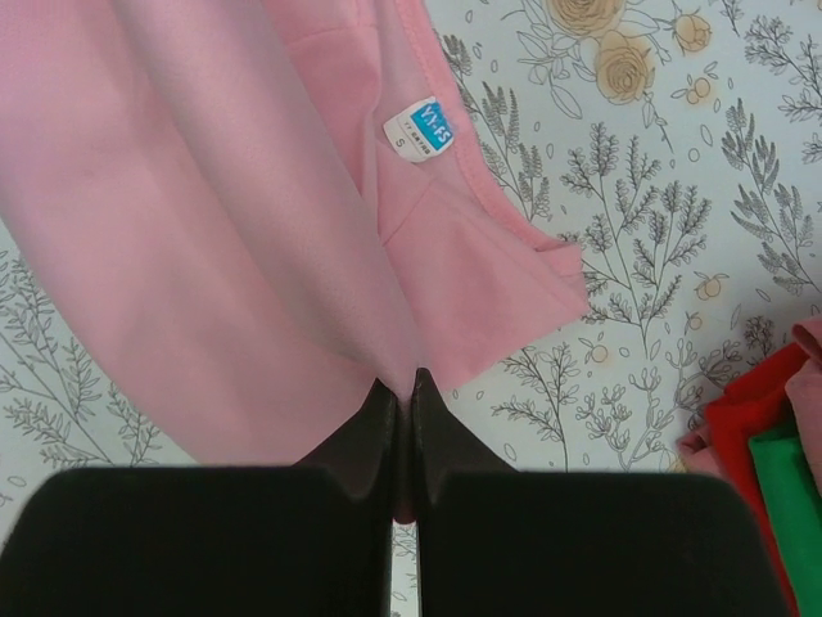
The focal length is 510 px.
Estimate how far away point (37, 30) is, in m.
0.168
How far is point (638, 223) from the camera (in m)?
0.255
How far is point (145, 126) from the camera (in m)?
0.172
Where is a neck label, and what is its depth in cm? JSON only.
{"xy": [420, 129], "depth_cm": 22.6}
